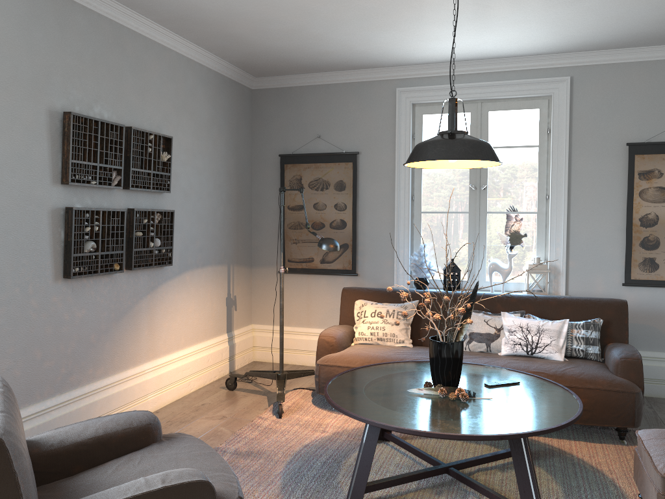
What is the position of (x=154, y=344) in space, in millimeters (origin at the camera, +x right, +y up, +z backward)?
(-1293, -720, -4192)

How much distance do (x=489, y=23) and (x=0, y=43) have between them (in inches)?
118

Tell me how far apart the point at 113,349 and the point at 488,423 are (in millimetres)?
2456

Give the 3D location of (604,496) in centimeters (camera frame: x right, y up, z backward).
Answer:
(136, -125, -287)

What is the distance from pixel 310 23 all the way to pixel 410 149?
5.14 feet

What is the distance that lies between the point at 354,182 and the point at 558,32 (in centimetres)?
206

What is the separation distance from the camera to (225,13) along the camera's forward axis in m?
3.82

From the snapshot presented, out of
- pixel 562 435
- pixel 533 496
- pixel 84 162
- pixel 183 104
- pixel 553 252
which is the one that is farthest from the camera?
pixel 553 252

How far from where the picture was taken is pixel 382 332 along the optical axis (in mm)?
4375

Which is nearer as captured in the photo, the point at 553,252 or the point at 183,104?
the point at 183,104

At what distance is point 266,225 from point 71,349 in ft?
8.23

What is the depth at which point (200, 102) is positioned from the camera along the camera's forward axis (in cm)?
471

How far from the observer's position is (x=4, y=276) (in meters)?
2.96

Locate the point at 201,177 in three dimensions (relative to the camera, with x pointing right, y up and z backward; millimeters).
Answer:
(-1081, 562, -4757)

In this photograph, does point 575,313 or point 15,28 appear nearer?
point 15,28

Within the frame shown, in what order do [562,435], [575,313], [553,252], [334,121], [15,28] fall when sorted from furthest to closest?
[334,121] → [553,252] → [575,313] → [562,435] → [15,28]

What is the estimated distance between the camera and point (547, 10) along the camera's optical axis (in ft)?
12.2

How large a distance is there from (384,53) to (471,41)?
71 centimetres

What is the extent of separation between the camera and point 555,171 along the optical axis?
187 inches

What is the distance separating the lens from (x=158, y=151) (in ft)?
13.4

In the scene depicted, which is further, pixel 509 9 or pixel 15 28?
pixel 509 9

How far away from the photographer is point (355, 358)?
13.2 feet

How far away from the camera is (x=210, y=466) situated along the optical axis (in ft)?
7.03
